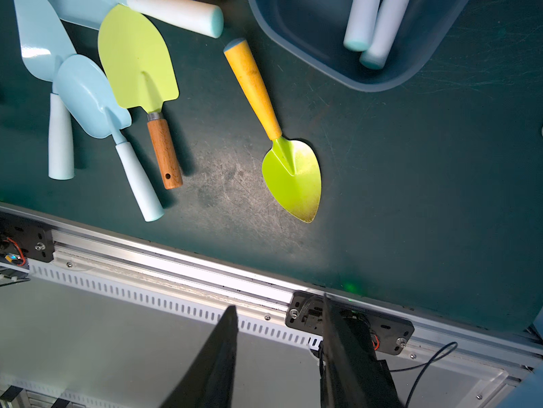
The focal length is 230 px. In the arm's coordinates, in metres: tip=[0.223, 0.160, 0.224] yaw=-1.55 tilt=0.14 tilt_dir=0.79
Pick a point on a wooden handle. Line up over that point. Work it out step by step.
Wooden handle: at (238, 53)
Where the gripper would land: (296, 172)
Gap right in the picture: about -0.061 m
Gap up in the picture: about 0.119 m
Picture right, in the arm's axes = (cos(yaw), sin(yaw)) = (cos(-1.55), sin(-1.55)) = (0.021, -1.000)
Picture up, in the arm's axes = (-sin(yaw), cos(yaw)) = (1.000, 0.021)
Move = gap right * picture right + gap up * picture up = -0.061 * (0.021, -1.000) + 0.119 * (1.000, 0.021) = (0.118, 0.063) m
New position = tip + move = (0.223, 0.160) + (0.118, 0.063) = (0.341, 0.223) m
Distance to move = sqrt(0.118^2 + 0.063^2) = 0.134 m
Lined up already (within 0.02 m)? 0.134 >= 0.02, so no
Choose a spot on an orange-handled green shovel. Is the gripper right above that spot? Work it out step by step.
Orange-handled green shovel: at (289, 165)
Where the gripper would land: (296, 172)
Gap right in the picture: about -0.009 m
Gap up in the picture: about 0.009 m
Picture right, in the arm's axes = (cos(yaw), sin(yaw)) = (cos(-1.55), sin(-1.55)) = (0.021, -1.000)
Picture up, in the arm's axes = (-sin(yaw), cos(yaw)) = (1.000, 0.021)
Move = gap right * picture right + gap up * picture up = -0.009 * (0.021, -1.000) + 0.009 * (1.000, 0.021) = (0.009, 0.009) m
New position = tip + move = (0.223, 0.160) + (0.009, 0.009) = (0.232, 0.169) m
Distance to move = sqrt(0.009^2 + 0.009^2) = 0.013 m
Lined up (within 0.02 m)? 0.013 < 0.02, so yes
